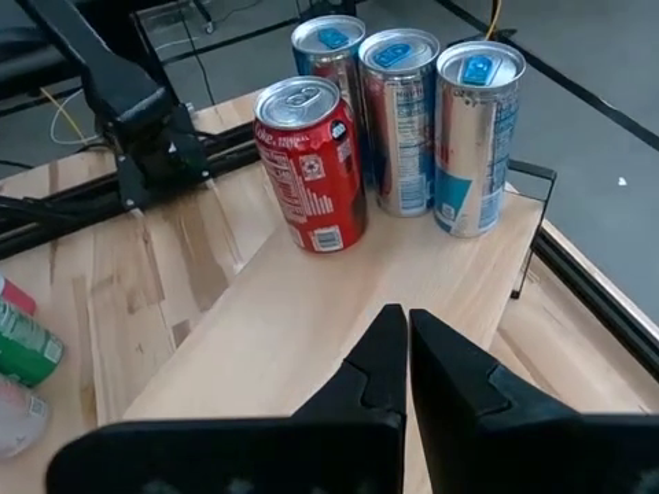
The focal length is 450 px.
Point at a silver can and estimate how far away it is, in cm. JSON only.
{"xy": [400, 50], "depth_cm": 28.3}
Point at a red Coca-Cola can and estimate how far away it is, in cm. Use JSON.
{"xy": [305, 131], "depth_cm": 26.2}
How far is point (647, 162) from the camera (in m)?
1.763
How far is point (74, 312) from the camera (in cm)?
52.6
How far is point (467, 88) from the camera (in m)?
0.255
